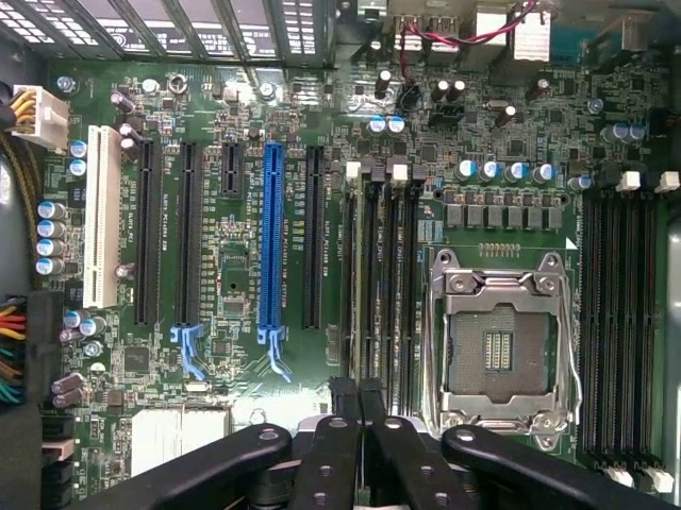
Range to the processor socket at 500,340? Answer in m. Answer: Roughly 0.21 meters.
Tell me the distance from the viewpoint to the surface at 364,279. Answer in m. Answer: Estimated at 0.21 meters.
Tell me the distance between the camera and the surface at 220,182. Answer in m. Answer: It's 0.21 meters away.
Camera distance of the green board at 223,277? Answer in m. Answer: About 0.21 meters.
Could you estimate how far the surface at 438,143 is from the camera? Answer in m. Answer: Approximately 0.21 meters.
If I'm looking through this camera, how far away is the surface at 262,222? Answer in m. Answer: That's 0.21 meters.
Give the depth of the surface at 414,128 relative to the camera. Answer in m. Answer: 0.21 meters.
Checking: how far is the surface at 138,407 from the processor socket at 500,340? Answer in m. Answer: About 0.19 meters apart.
